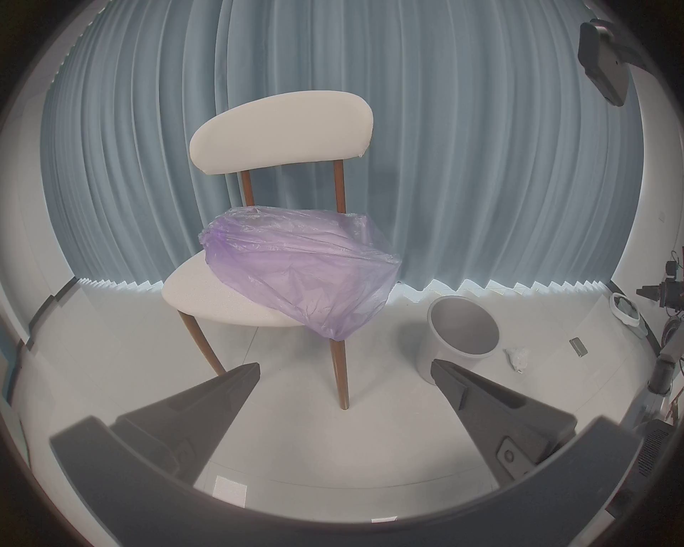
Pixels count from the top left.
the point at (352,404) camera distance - 49.3 centimeters
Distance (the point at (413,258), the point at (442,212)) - 25.5 centimeters
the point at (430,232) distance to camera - 70.7 centimeters
